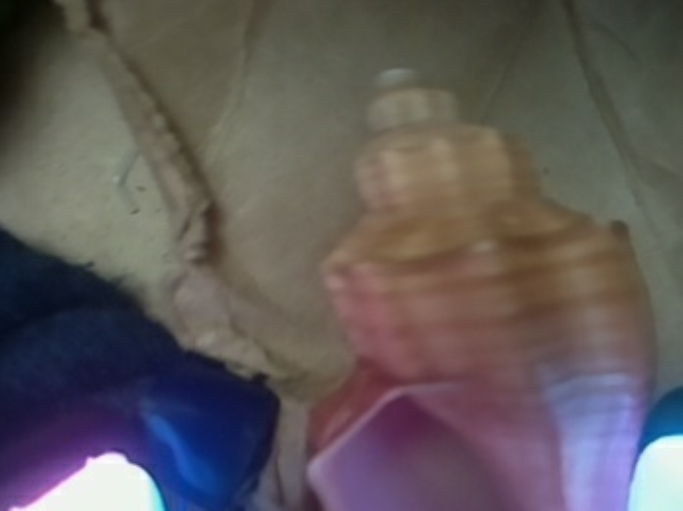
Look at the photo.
Question: If I'm looking through this camera, how far away is the surface at (676, 334) in mm? Answer in a sentence.
Answer: It's about 74mm away.

Question: Depth estimate for the surface at (79, 302), please. Report lengths in mm. Answer in a sentence.
Answer: Its depth is about 71mm.

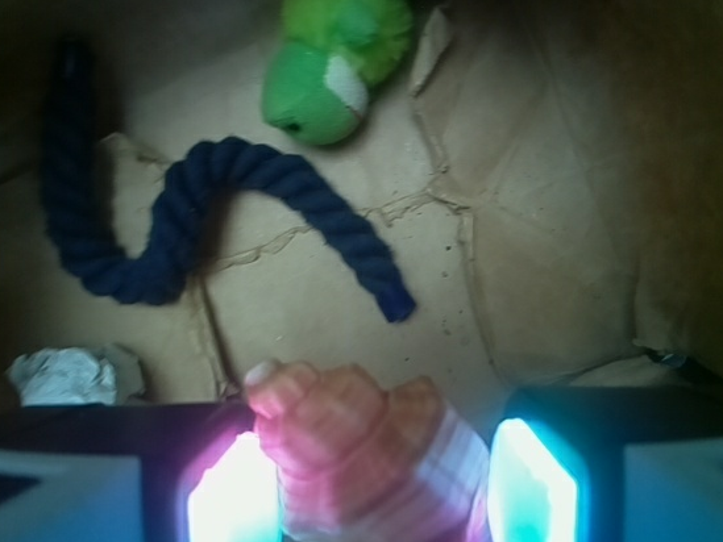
Question: If I'm looking through this camera, how far away is the surface at (531, 237) in mm? Answer in a sentence.
Answer: It's about 162mm away.

Question: Depth estimate for the surface at (46, 126), please. Report lengths in mm. Answer in a sentence.
Answer: Its depth is about 141mm.

